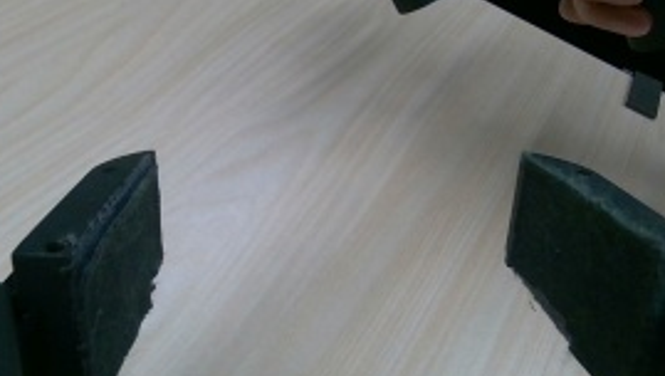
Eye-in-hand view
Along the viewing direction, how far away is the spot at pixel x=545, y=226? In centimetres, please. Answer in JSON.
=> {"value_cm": 9.4}
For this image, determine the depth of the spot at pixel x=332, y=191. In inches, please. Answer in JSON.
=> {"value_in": 10.8}
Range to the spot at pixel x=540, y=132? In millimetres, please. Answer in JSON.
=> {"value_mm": 338}
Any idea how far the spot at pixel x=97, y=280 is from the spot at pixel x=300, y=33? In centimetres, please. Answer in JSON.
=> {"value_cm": 29.8}
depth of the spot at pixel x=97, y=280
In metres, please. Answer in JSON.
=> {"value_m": 0.070}
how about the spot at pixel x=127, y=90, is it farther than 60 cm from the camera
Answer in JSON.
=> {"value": false}
